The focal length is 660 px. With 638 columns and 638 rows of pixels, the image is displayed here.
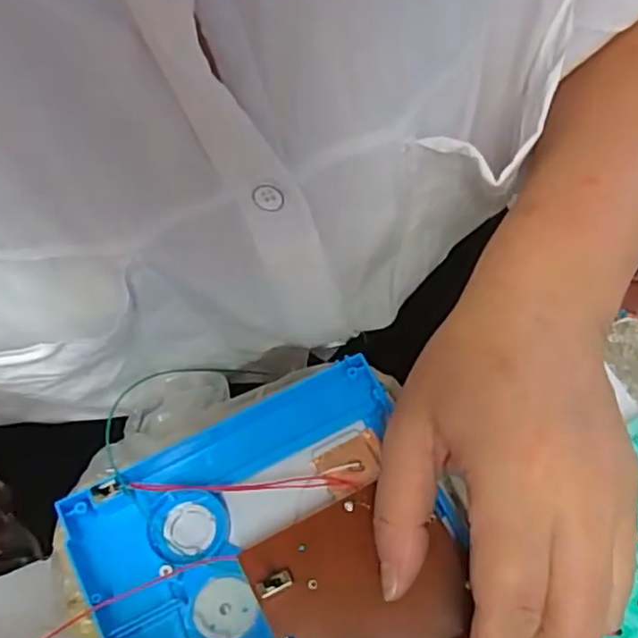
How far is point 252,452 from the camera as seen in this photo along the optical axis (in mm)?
267

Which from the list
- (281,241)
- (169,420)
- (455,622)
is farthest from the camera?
(169,420)

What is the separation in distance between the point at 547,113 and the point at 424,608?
19.8 centimetres

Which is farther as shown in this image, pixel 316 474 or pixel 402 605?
pixel 316 474

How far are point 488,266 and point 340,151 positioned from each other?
2.64 inches

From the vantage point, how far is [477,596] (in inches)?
7.05

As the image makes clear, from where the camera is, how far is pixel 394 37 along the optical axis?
228mm

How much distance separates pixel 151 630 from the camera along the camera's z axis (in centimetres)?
23.3

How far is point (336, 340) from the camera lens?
30.4 cm

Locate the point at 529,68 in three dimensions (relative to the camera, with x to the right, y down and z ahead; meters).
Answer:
(0.090, -0.103, 0.290)

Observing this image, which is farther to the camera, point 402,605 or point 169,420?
point 169,420

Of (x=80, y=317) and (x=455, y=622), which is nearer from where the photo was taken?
(x=455, y=622)

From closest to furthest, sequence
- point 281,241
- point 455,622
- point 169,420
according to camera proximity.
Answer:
1. point 455,622
2. point 281,241
3. point 169,420

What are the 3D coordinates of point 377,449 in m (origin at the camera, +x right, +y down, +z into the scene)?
(0.024, 0.054, 0.261)

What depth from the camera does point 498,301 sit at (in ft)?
0.749

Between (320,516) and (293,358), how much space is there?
5.97 inches

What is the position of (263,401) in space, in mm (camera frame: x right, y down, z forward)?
(-22, 36, 274)

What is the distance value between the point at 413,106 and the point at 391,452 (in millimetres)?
124

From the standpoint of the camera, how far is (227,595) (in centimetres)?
23.9

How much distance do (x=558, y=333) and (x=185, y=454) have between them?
0.497 ft

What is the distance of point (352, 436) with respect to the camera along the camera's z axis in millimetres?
267

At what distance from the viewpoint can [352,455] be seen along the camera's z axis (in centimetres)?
26.1

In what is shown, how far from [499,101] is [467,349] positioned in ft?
0.420
